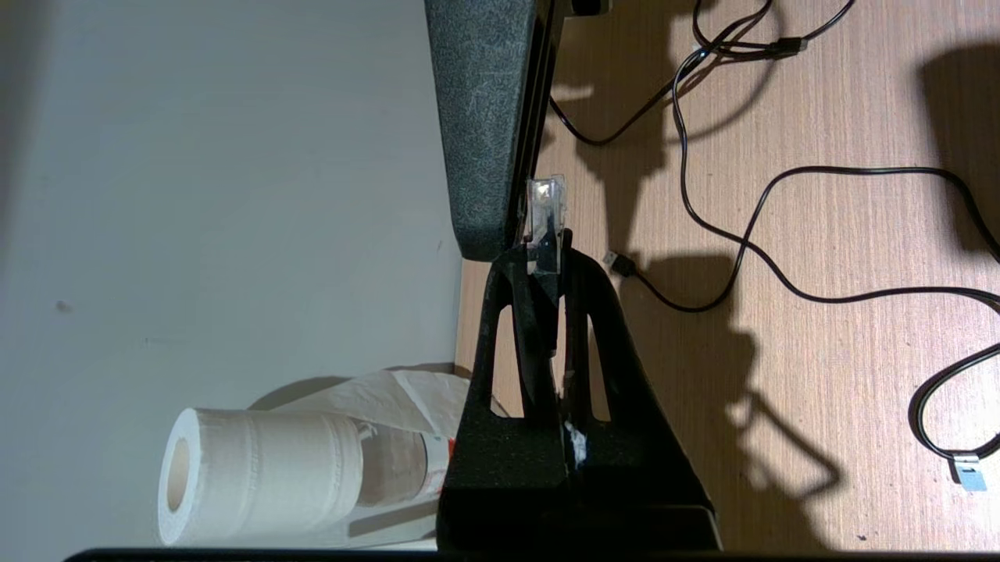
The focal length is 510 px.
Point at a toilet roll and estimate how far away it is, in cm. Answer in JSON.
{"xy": [262, 467], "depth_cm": 31.1}
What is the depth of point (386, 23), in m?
0.570
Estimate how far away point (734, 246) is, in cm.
36.6
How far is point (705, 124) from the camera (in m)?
0.389
